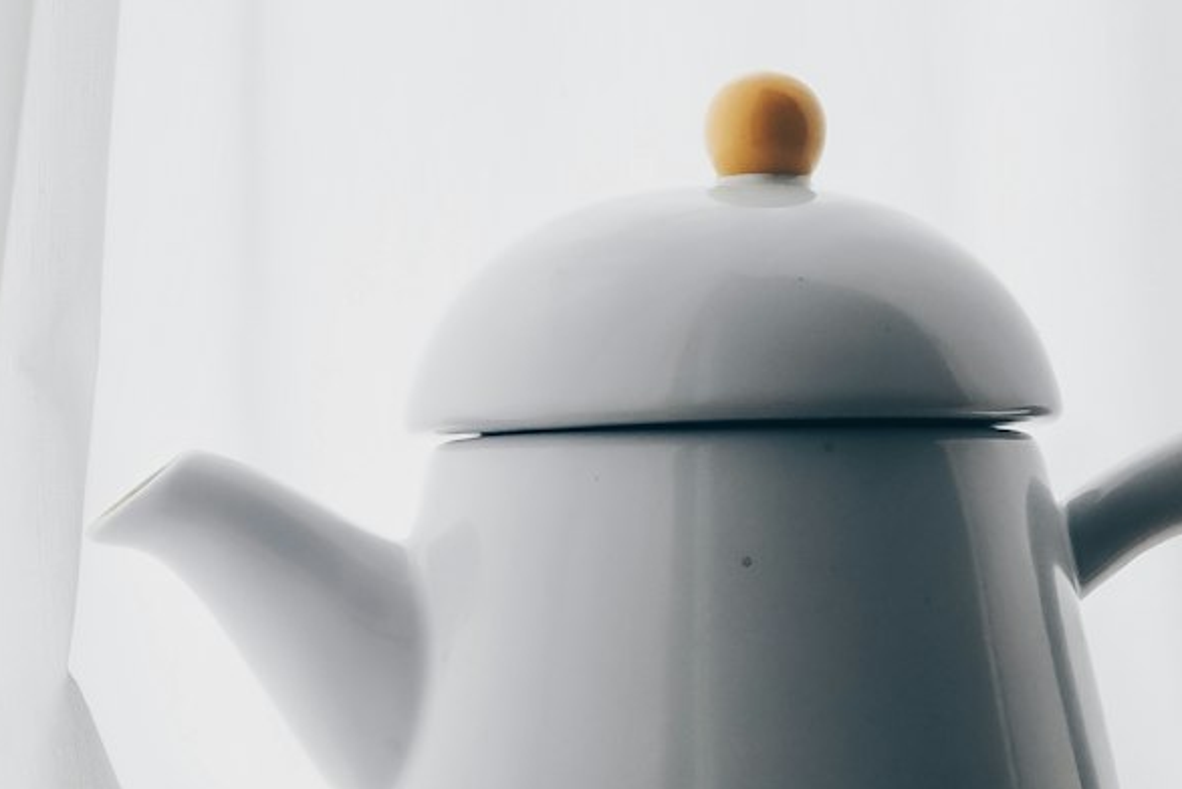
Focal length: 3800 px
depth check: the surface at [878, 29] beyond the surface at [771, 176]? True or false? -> True.
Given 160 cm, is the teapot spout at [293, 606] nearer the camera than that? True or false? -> True.
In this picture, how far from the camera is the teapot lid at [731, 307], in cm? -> The estimated depth of the teapot lid at [731, 307] from the camera is 63.5 cm.
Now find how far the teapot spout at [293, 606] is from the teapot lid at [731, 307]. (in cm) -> A string stretched from the teapot lid at [731, 307] to the teapot spout at [293, 606] would measure 9.5 cm.
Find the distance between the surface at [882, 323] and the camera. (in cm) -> The z-distance from the camera to the surface at [882, 323] is 63.9 cm.
